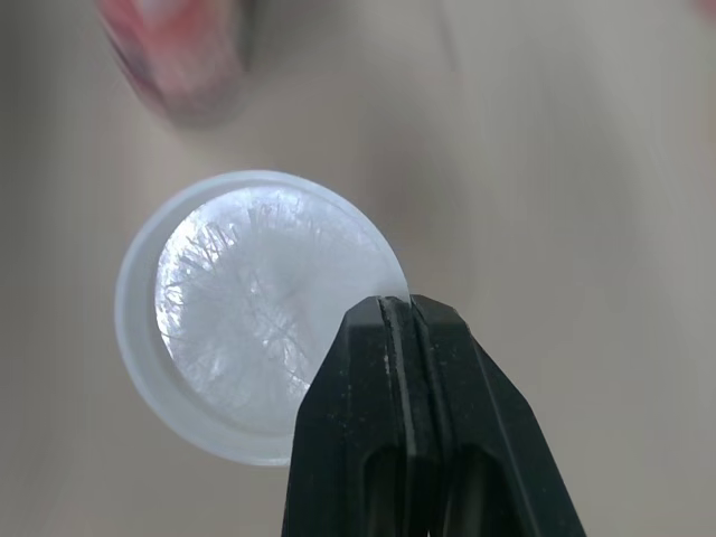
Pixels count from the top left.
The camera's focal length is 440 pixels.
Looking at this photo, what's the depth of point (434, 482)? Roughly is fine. 57 mm or so.
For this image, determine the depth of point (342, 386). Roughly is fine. Approximately 64 mm.
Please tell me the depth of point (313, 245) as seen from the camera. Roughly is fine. Its depth is about 109 mm.
